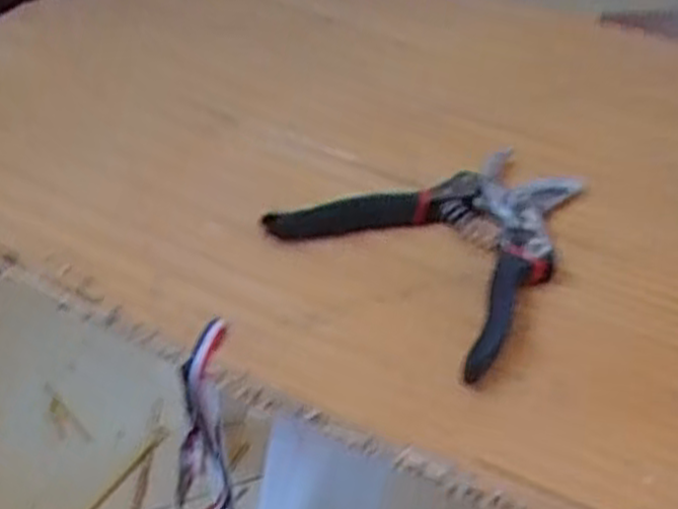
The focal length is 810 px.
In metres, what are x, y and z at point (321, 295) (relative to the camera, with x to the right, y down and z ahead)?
(-0.009, 0.021, 0.406)

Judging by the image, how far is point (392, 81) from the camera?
0.600 metres

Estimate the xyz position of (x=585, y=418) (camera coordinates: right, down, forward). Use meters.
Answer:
(0.112, 0.074, 0.366)

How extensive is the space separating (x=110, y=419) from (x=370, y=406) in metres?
0.597

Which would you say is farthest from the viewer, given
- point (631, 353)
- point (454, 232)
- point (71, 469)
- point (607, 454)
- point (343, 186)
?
point (71, 469)

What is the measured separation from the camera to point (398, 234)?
1.488 ft

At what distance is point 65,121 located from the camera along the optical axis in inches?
20.62

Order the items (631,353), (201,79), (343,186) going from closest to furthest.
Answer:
(631,353), (343,186), (201,79)

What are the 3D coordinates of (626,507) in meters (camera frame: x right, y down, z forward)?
(0.119, 0.104, 0.333)

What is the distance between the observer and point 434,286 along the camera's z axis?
1.407 feet

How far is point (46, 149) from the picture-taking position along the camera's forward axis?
490 mm

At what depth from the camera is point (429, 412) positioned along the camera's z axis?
36.3 cm

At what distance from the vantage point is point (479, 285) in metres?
0.428

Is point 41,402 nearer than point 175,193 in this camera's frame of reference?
No

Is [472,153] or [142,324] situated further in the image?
[472,153]

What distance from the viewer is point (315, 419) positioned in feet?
1.169

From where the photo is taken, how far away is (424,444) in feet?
1.143

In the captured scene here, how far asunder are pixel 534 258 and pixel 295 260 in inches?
5.02

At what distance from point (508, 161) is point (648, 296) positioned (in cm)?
13.6

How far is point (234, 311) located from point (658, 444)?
20.5cm

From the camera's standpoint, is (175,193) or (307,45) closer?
(175,193)

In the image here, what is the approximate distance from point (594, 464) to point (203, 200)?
25.0 centimetres

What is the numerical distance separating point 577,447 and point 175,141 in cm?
30.9
